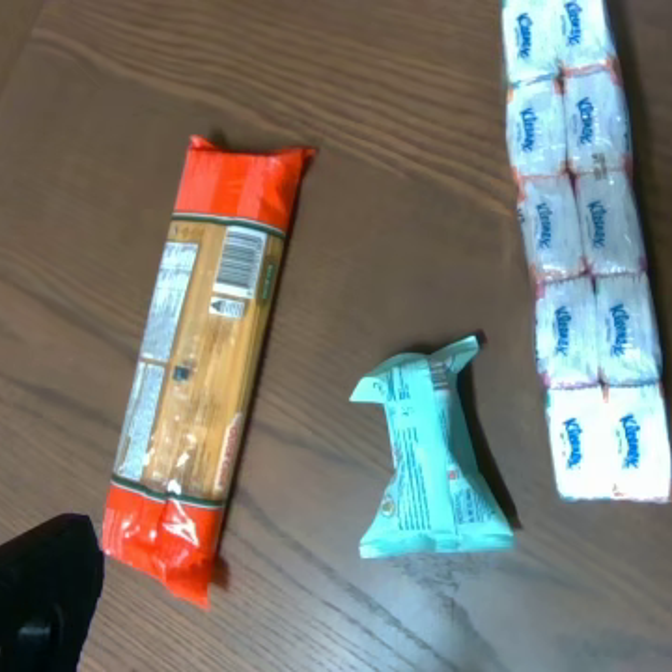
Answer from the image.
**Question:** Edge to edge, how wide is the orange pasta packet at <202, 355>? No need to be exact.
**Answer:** approx. 8 cm

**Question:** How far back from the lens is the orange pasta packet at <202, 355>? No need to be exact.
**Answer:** approx. 39 cm

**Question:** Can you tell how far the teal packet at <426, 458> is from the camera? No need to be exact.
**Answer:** approx. 33 cm

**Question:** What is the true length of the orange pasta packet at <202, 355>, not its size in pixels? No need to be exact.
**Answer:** approx. 28 cm

